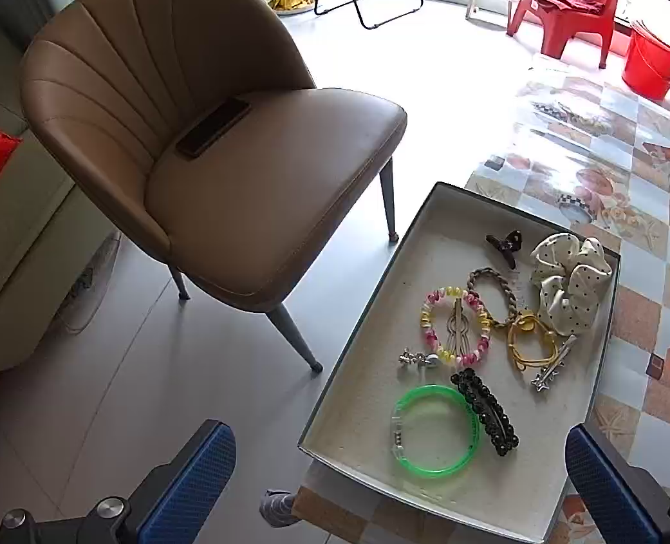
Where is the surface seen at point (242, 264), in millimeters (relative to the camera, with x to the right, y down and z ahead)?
(-137, -12, 577)

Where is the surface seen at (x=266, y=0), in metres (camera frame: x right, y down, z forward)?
(-0.500, -1.709, 2.070)

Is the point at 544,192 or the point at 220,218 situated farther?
the point at 220,218

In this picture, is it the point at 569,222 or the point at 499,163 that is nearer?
the point at 569,222

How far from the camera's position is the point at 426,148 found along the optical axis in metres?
1.262

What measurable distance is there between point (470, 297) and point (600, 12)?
1.777 meters

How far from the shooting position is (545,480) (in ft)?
0.875

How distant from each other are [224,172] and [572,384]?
627 mm

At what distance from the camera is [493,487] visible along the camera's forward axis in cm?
27.3

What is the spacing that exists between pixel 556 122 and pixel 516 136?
0.266ft

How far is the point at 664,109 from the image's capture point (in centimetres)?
46.7

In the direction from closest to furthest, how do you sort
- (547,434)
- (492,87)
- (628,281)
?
(547,434) → (628,281) → (492,87)

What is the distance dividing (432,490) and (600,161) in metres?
0.459

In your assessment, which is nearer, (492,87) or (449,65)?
(492,87)

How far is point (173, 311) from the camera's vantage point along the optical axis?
1.088m

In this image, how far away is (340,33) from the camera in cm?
175.0

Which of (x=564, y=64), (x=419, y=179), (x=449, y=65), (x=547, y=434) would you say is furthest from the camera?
(x=449, y=65)

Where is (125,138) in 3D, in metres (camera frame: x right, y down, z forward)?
(-0.418, -0.266, 0.672)

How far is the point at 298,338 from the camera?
778 mm

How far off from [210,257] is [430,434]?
16.83 inches

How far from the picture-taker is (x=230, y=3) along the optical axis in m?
0.646

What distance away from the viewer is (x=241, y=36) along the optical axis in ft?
2.300

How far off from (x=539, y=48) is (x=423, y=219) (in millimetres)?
1783
